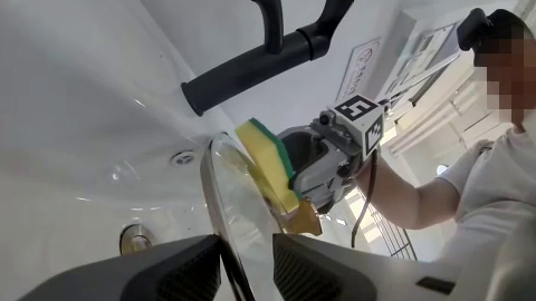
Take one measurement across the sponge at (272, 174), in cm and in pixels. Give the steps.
Real size: about 12.6 cm
Edges: (252, 118), (287, 212)
Size in the image = sqrt((287 - 252)^2 + (212 - 118)^2) = 100 px
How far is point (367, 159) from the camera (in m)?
0.254
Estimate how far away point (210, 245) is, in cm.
8.0
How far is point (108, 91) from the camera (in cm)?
8.0
